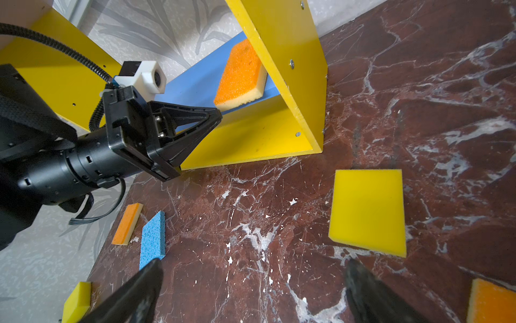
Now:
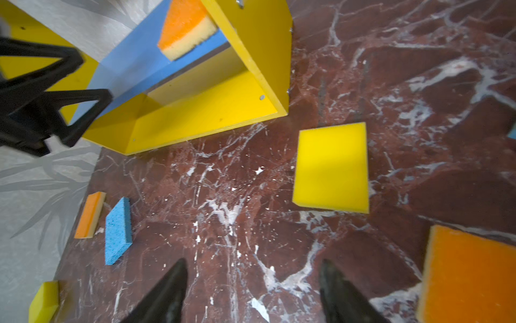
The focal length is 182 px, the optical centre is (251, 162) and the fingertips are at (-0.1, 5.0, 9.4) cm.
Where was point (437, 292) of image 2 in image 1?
out of view
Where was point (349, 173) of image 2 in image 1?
[386, 216]
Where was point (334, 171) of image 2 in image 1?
[371, 212]
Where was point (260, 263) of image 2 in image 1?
[292, 292]
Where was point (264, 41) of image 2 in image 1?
[307, 91]
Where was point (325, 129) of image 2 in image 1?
[361, 171]
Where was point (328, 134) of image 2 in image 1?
[364, 176]
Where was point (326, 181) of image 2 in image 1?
[362, 220]
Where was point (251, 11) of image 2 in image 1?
[299, 69]
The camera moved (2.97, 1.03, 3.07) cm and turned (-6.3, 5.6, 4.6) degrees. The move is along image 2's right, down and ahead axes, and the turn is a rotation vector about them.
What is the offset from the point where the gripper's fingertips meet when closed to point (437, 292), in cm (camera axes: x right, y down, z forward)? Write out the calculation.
Same point in image 1: out of view, so can't triangulate
Depth by eye ≈ 13.1 cm
Right of the camera ≈ 13.5 cm
Down from the camera ≈ 8.7 cm
From the fingertips = (right, down, depth) − fingertips = (13.5, 8.7, 13.1) − (-0.1, 5.0, 9.4) = (13.6, 3.7, 3.7) cm
Between the fingers? no
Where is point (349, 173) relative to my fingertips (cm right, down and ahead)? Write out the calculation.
Same point in image 1: (386, 216)
Lens distortion: small
With the camera's turn undone = (386, 216) rotated by (6.3, -5.6, -4.6) degrees = (360, 183)
Shift in x = 360 − 349 = 11 px
Pixels from centre = 360 − 251 = 109 px
Depth = (focal length × move right − pixels from centre × move ahead) ÷ shift = (182 × 2.97 − 109 × 3.07) ÷ 11 = (540.54 − 334.63) ÷ 11 = 205.91 ÷ 11 = 18.7 cm
Right of the camera ≈ 10.2 cm
Down from the camera ≈ 1.0 cm
From the fingertips = (right, down, depth) − fingertips = (10.2, 1.0, 18.7) − (-0.1, 5.0, 9.4) = (10.3, -4.0, 9.3) cm
Between the fingers? no
